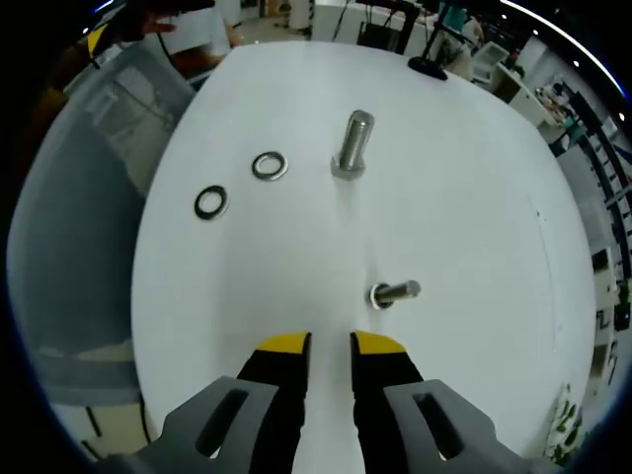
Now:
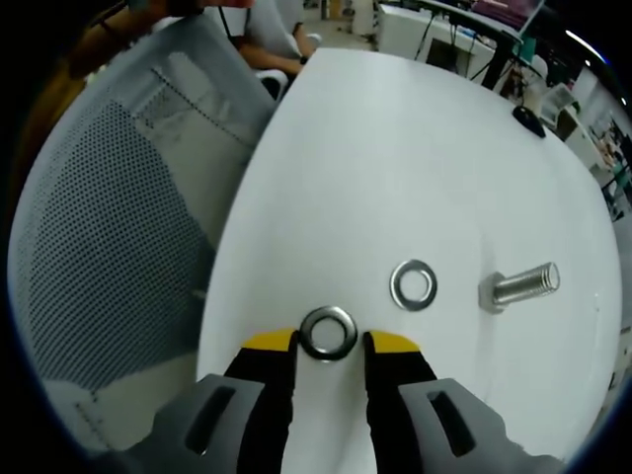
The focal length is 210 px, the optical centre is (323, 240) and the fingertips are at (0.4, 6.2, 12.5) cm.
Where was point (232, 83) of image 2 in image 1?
[171, 94]
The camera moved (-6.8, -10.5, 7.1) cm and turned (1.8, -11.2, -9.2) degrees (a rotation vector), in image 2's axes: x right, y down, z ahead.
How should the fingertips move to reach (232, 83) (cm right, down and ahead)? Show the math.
Same point in image 1: (171, 94)
Lens distortion: too large to triangulate
Depth: about 15.1 cm
Right of the camera: about -9.1 cm
Down from the camera: about -15.7 cm
Offset = (right, down, depth) - fingertips = (-9.1, -15.7, 15.1) - (0.4, 6.2, 12.5) = (-9.5, -21.9, 2.6) cm
If I closed now, would that point be between the fingertips? no
